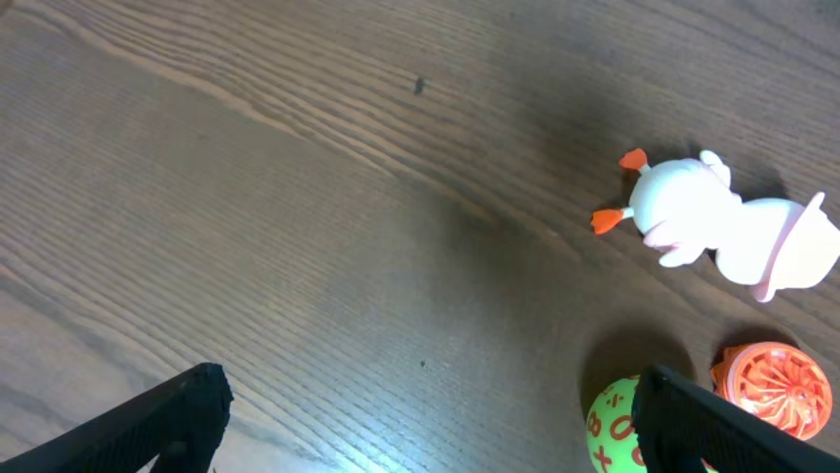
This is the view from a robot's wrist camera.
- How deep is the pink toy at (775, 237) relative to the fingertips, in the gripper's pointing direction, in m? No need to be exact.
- About 0.13 metres, forward only.
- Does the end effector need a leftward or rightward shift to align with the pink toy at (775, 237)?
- Right, that's it.
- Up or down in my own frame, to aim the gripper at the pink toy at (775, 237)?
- Move down.
